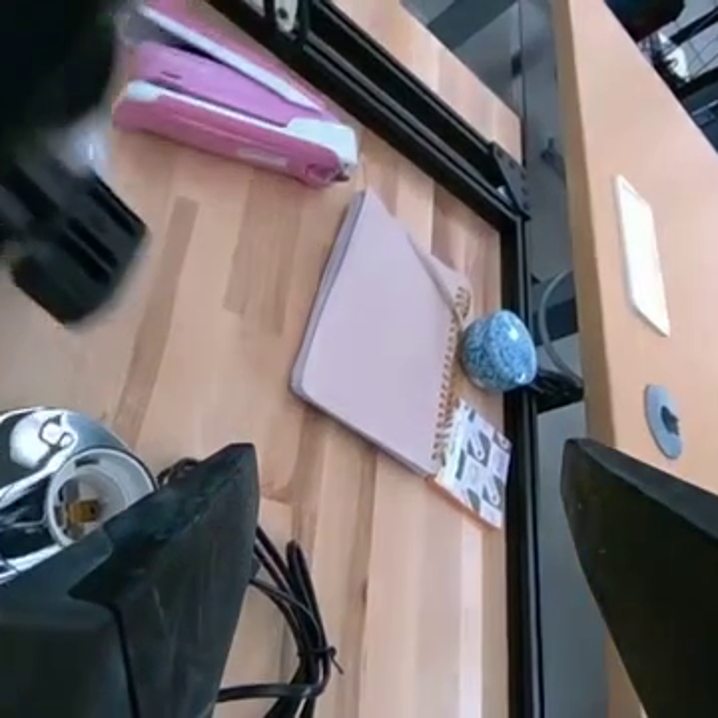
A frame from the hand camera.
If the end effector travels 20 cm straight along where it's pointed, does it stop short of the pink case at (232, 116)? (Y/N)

Y

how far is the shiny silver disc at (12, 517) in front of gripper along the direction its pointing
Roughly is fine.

roughly 13 cm

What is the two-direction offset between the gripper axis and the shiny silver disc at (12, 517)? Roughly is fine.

15 cm left; 10 cm down

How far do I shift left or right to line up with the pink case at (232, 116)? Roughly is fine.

8 cm left

